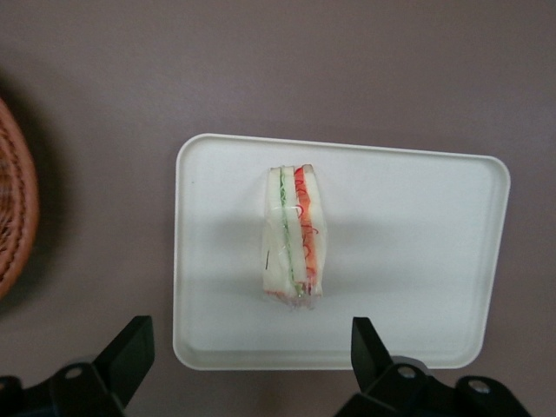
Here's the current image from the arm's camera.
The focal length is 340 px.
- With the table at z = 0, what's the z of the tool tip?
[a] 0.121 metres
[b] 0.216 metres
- b
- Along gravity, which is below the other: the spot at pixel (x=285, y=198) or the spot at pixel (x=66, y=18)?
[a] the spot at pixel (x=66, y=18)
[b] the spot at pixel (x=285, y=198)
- a
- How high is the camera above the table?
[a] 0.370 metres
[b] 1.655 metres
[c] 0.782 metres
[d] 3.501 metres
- a
